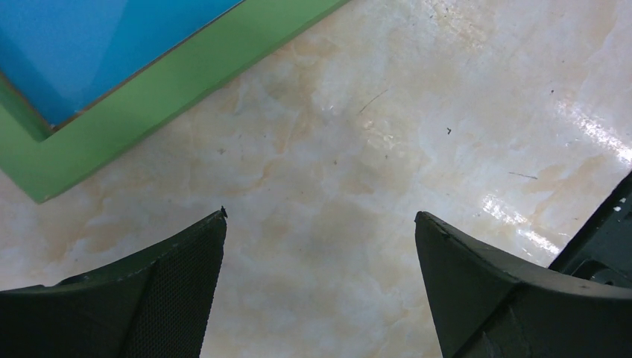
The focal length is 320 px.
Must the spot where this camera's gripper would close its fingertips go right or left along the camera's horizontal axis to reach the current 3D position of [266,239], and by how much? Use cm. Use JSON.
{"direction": "left", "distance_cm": 3.2}

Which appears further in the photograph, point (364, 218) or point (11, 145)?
point (364, 218)

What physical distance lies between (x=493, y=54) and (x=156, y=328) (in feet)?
0.63

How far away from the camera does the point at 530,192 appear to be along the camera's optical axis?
195 mm

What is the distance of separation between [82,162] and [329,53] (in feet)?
0.41

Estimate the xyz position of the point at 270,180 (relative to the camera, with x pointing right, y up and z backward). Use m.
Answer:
(-0.028, -0.001, -0.178)

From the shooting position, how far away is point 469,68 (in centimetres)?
17.1

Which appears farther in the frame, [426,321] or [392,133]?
[426,321]

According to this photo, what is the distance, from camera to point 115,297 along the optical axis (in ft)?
0.22

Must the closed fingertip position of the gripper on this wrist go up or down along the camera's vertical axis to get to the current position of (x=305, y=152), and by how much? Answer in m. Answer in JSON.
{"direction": "up", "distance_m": 0.034}

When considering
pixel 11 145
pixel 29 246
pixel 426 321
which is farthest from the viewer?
pixel 426 321

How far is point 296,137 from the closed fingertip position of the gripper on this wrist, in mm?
49

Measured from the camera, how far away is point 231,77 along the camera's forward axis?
0.14m

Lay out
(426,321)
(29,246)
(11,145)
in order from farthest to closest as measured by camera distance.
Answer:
(426,321) > (29,246) > (11,145)

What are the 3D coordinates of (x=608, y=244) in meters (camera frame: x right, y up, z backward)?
(0.188, -0.043, -0.209)

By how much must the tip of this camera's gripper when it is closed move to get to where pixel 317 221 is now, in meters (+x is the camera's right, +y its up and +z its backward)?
(-0.002, -0.005, -0.038)

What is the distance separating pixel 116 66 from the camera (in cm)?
15.4

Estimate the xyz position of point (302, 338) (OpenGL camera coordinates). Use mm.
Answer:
(-13, -104, -210)

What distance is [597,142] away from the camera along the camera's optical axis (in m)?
0.19

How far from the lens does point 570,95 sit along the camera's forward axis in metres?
0.18

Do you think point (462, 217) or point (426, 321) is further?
point (426, 321)

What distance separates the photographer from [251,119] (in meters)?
0.17

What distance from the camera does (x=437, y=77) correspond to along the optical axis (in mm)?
170

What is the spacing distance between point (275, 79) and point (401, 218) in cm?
10.6

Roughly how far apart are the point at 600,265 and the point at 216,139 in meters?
0.26

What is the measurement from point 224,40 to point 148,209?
0.334 feet

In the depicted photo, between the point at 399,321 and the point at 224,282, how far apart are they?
0.12 metres
